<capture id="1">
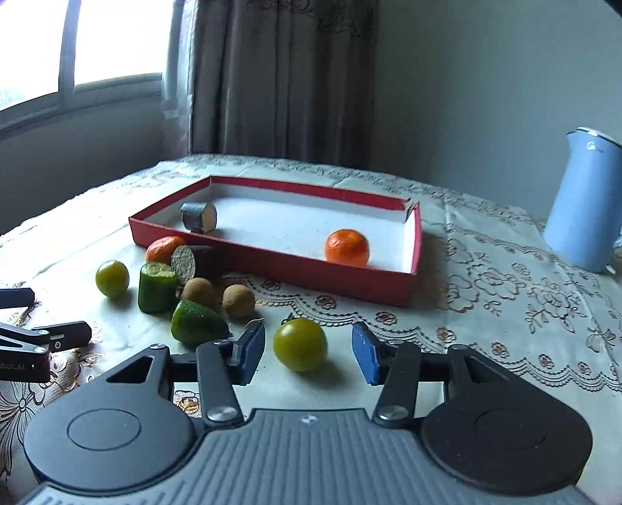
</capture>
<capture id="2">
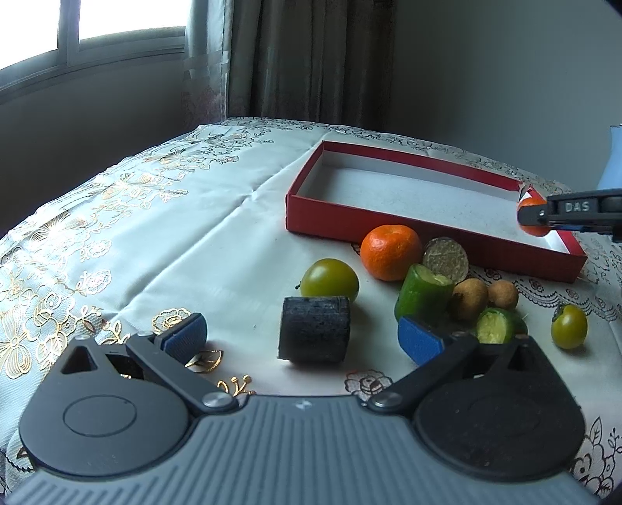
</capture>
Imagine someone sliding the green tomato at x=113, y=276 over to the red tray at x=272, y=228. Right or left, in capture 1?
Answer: right
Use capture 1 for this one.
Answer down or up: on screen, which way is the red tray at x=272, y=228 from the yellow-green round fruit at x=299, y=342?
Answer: up
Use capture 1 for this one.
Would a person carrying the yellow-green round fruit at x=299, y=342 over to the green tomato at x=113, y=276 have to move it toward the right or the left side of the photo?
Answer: left
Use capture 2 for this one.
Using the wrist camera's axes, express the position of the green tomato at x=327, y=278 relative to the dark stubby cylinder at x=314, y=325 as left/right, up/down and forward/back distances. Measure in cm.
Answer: 0.9 cm right, then 1.8 cm up, then 3.6 cm forward
